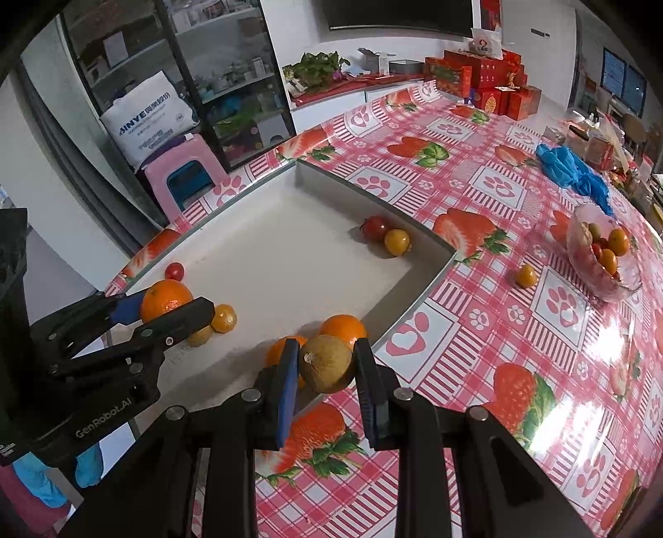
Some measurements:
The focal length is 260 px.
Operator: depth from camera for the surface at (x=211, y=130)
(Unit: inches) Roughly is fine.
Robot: I'd estimate 43 in.
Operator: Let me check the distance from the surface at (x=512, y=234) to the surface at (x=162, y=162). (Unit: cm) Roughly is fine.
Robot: 111 cm or so.
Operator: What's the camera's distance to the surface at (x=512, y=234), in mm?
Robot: The depth is 220 mm.
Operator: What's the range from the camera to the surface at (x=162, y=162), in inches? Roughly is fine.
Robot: It's roughly 31 in from the lens.
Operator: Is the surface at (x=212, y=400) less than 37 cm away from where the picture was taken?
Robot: yes
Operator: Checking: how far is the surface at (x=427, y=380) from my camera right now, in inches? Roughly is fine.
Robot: That's 7 in.
